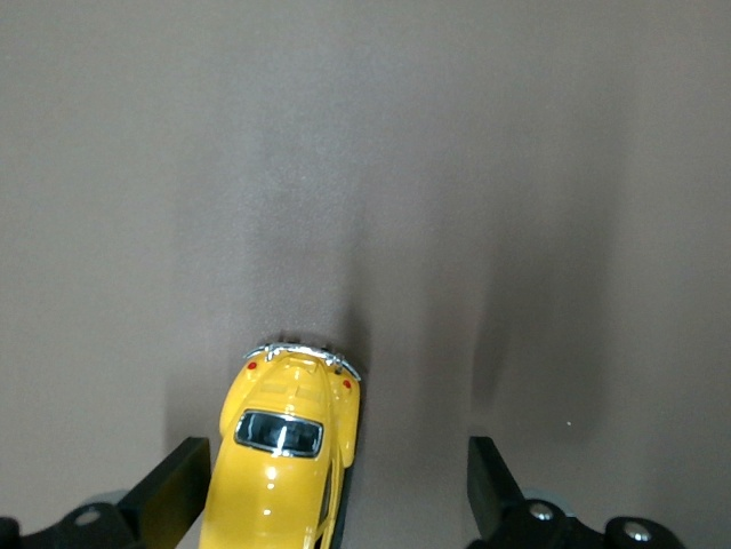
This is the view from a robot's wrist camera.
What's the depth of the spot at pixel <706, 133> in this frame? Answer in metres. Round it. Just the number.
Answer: 0.16
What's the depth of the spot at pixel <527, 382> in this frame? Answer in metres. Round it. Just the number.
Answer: 0.16
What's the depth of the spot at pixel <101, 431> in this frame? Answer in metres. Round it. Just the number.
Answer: 0.16
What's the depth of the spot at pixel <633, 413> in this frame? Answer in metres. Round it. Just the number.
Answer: 0.16
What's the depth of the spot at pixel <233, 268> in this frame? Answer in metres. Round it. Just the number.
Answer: 0.16
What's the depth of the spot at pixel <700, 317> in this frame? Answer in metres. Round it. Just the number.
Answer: 0.16
